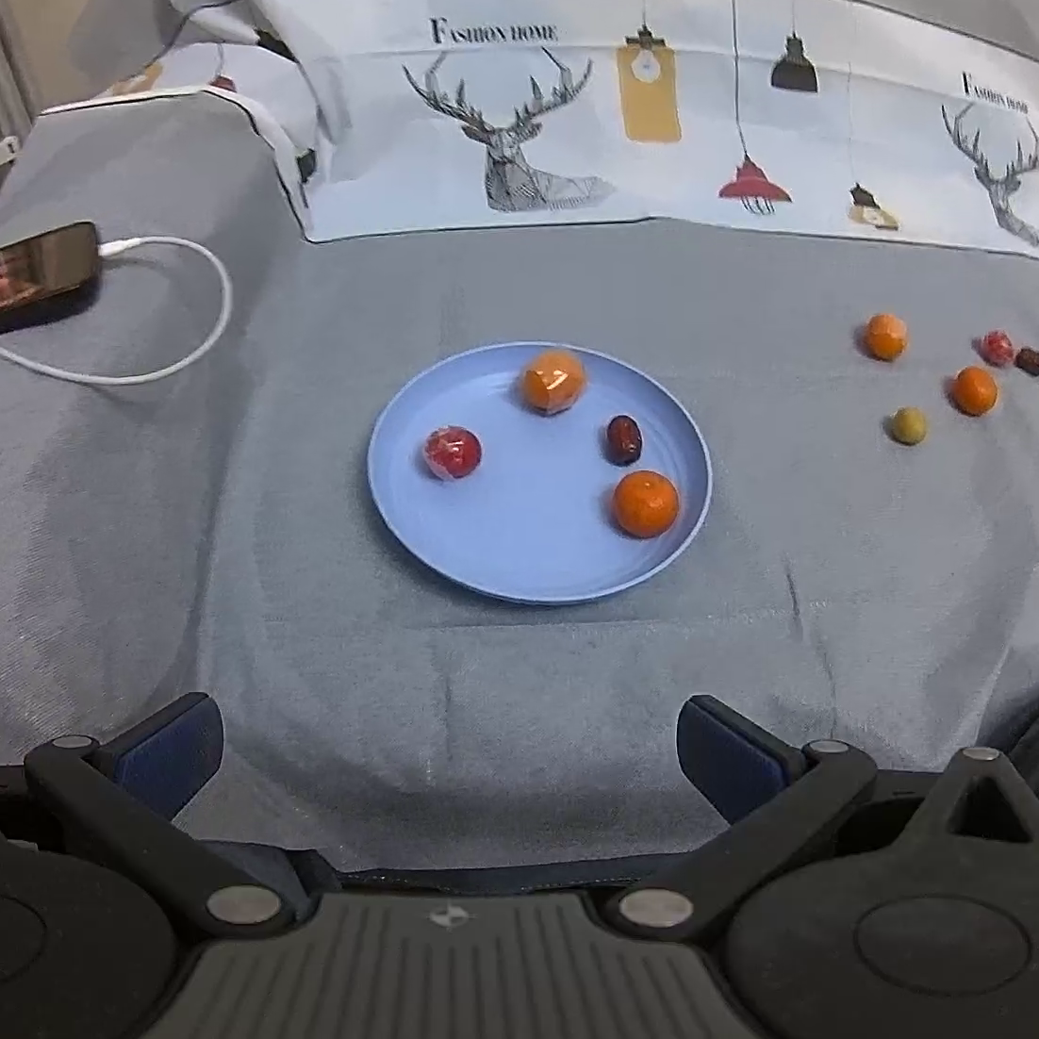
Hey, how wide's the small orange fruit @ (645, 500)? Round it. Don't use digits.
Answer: four centimetres
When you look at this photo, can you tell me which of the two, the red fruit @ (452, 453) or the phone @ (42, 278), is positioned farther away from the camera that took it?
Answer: the red fruit
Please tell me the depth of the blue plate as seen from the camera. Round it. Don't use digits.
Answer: thirty-nine centimetres
